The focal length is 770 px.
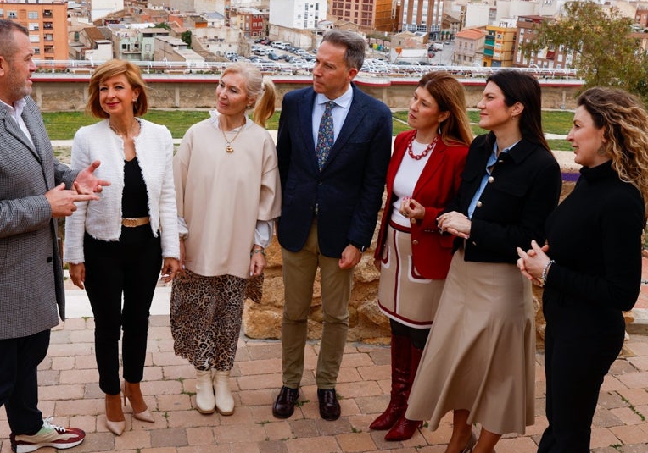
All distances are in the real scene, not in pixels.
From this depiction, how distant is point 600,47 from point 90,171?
63.2 ft

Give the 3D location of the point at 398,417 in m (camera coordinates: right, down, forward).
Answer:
(0.33, 0.85, 3.46)

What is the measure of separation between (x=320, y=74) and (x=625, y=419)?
7.03 ft

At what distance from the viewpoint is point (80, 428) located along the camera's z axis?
130 inches

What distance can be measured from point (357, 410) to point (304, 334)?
44 centimetres

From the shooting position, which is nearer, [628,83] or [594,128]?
[594,128]

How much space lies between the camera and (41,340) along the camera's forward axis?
117 inches

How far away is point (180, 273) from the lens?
3409 millimetres

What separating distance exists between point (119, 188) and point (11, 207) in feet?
1.86

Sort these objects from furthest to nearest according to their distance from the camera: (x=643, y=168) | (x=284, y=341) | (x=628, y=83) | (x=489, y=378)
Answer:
(x=628, y=83), (x=284, y=341), (x=489, y=378), (x=643, y=168)

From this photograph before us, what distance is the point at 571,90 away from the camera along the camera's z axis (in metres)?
41.6

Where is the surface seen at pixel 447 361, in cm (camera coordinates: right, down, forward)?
(48, 52, 301)

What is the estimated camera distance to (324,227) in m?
3.30

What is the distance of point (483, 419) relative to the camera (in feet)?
9.87

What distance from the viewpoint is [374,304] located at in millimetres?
4271

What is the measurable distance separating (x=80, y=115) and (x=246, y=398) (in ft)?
104

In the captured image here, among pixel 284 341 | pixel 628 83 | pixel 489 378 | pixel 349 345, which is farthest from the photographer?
pixel 628 83

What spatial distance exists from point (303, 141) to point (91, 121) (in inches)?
1126

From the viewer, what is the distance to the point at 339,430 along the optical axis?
3430 mm

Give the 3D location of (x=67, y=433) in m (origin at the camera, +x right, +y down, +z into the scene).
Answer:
(-1.08, 0.87, 3.18)

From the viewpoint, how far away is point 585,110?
2436 mm

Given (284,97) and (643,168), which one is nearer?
(643,168)

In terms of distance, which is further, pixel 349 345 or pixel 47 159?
pixel 349 345
